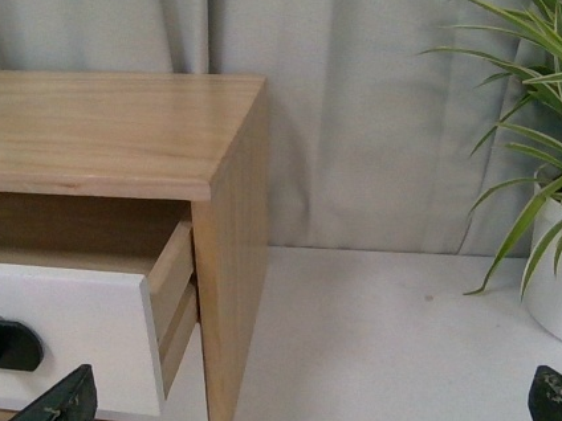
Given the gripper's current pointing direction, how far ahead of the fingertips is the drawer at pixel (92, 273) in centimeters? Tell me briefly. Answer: Something like 11.7 centimetres.
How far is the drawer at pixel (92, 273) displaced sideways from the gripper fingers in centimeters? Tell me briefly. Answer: Should be 8.0 centimetres to the left.
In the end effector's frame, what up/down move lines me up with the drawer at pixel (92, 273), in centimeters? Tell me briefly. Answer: The gripper should go 4.9 centimetres down.
